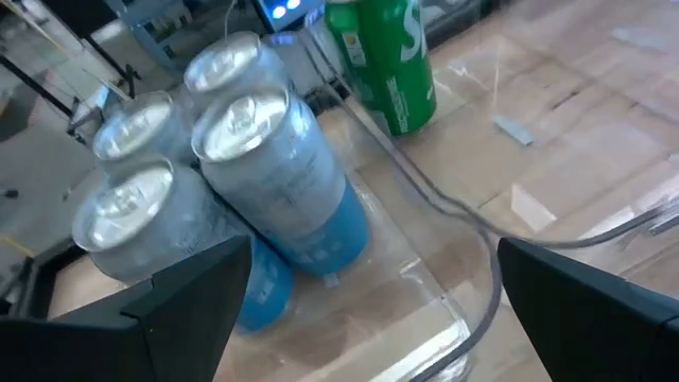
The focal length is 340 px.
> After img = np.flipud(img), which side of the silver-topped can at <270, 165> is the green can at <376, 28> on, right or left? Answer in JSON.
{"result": "right"}
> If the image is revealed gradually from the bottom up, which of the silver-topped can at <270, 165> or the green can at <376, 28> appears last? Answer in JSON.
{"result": "the green can"}
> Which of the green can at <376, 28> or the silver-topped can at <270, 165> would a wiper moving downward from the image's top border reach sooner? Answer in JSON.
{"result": "the green can"}
